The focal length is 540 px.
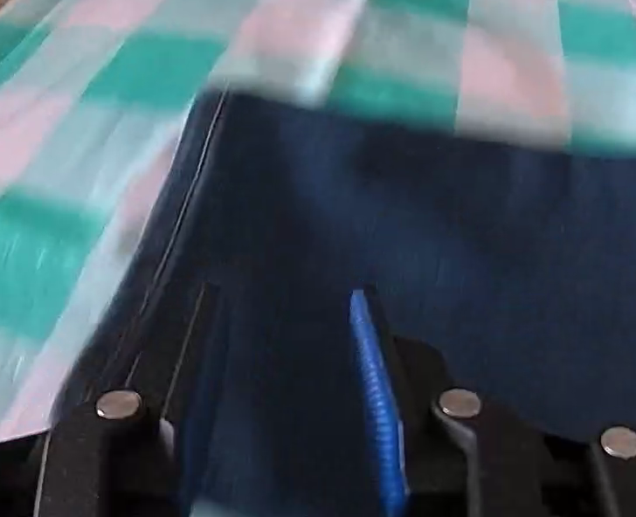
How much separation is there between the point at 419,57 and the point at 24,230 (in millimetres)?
198

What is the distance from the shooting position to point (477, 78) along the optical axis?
0.242 metres

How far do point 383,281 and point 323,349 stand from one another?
3.1cm

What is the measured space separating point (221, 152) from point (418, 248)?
8.2 centimetres

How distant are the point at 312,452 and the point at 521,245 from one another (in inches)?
3.98

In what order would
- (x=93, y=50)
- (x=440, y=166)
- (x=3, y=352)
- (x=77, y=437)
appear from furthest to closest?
(x=93, y=50) → (x=440, y=166) → (x=3, y=352) → (x=77, y=437)

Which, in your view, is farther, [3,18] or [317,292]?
[3,18]

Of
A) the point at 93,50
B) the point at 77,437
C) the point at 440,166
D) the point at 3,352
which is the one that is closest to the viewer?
the point at 77,437

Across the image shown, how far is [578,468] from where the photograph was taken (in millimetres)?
72

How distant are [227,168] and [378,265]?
6.7 cm

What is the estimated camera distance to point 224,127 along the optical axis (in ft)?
0.674

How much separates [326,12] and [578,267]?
0.604 ft

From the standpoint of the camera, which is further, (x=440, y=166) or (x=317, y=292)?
(x=440, y=166)

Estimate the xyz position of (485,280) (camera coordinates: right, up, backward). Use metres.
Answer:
(0.057, -0.009, -0.176)

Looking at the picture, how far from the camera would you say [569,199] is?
7.57 inches

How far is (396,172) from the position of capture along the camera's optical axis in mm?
196

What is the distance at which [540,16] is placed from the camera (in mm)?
275

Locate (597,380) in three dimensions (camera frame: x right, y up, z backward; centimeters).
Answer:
(9.2, -4.3, -15.7)

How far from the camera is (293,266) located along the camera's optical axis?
0.177m

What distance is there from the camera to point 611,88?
24.2 centimetres

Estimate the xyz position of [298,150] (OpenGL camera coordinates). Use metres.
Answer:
(-0.007, 0.041, -0.199)

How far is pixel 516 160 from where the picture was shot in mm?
202

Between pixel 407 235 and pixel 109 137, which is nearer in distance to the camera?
pixel 407 235
